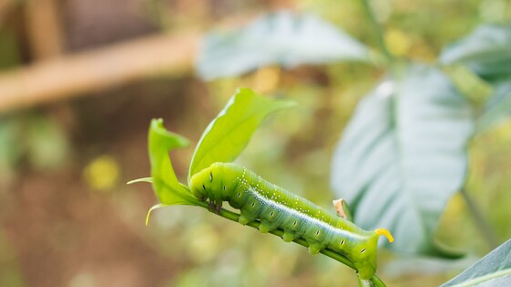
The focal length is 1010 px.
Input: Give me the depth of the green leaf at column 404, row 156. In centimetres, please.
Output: 41.6
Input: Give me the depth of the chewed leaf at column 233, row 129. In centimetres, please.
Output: 31.7
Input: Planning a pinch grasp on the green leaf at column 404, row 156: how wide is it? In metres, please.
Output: 0.053
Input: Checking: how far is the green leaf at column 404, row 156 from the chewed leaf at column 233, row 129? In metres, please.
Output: 0.120
